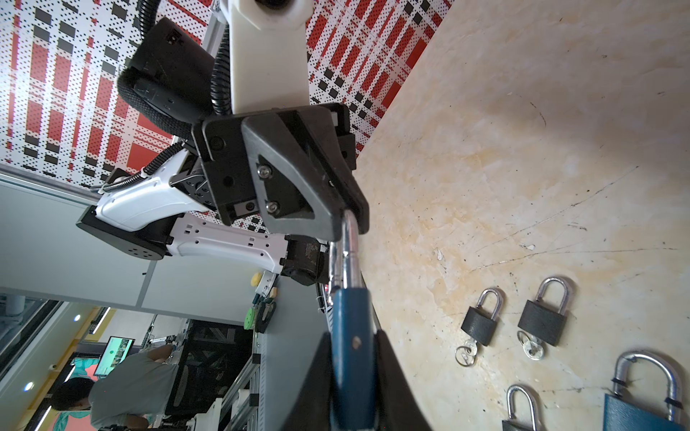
the padlock near (542, 322) real-world length - 0.059m
